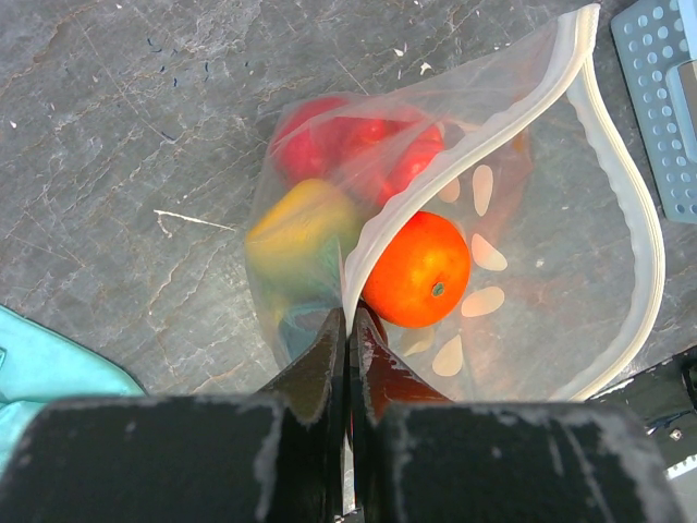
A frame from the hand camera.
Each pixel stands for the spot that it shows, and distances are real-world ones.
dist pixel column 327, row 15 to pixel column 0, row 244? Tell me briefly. Around 0.321 m.
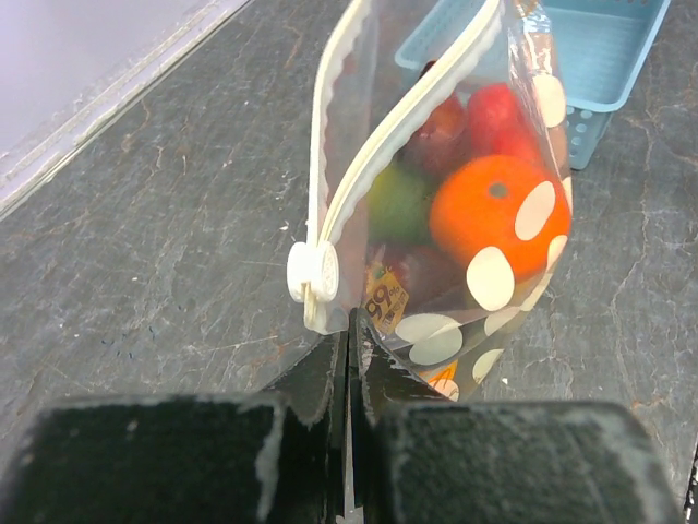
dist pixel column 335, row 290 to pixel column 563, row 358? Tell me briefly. Around 0.264 m.
